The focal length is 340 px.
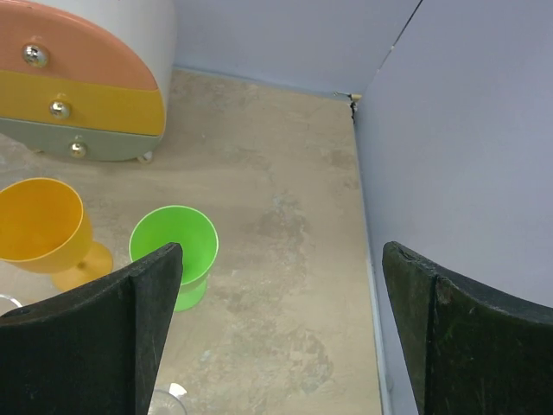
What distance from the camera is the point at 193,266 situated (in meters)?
0.418

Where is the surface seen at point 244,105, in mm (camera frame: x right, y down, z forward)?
(-71, -201, 641)

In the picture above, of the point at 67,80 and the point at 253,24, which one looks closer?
the point at 67,80

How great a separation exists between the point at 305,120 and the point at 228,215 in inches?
10.14

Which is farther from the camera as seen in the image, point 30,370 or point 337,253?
point 337,253

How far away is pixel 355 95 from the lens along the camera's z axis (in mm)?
737

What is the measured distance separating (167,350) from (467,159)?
44.9cm

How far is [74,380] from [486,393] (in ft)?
0.299

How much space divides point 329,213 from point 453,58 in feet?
0.953

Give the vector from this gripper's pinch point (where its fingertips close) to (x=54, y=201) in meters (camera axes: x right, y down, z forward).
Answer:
(-0.235, -0.026, 0.198)

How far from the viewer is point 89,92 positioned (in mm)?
382

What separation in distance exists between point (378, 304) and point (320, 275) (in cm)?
10.5

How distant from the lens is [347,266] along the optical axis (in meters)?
0.549

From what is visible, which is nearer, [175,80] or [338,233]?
[338,233]

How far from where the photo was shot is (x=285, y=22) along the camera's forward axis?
23.28 inches

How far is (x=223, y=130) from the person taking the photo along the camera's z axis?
604 mm

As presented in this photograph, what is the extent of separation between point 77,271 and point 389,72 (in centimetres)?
61.3

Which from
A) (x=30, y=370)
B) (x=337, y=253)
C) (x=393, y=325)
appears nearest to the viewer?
(x=30, y=370)

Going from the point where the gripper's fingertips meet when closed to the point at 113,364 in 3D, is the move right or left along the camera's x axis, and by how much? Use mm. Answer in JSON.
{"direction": "left", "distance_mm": 44}

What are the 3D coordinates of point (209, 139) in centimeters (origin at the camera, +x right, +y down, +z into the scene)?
(-12.6, -12.6, 58.9)

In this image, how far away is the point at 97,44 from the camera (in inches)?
13.09

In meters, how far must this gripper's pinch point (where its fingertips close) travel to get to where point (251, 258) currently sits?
0.373

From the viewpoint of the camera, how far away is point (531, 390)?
0.063 metres

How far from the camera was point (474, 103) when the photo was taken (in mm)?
415

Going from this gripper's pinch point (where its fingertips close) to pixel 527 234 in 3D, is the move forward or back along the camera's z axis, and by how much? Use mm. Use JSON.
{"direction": "forward", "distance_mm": 178}

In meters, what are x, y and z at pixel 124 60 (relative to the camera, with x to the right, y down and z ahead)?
(-0.164, -0.158, 0.350)

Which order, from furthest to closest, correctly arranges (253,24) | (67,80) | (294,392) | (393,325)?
(253,24), (393,325), (294,392), (67,80)
